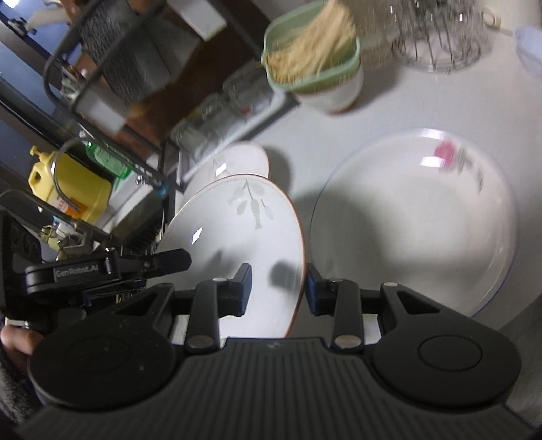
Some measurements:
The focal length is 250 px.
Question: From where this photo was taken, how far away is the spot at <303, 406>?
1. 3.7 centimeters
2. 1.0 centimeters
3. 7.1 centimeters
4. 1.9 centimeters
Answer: 1. 3.7 centimeters

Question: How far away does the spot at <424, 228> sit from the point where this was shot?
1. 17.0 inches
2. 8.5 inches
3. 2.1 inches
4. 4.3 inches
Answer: 2. 8.5 inches

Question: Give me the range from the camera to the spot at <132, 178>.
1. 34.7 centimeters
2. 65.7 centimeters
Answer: 2. 65.7 centimeters

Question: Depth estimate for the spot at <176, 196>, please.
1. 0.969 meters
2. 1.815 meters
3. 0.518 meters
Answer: 3. 0.518 meters

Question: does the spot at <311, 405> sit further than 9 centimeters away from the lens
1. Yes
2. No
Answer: 2. No

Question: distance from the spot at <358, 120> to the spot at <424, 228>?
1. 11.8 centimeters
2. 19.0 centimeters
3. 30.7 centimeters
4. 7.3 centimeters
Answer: 2. 19.0 centimeters

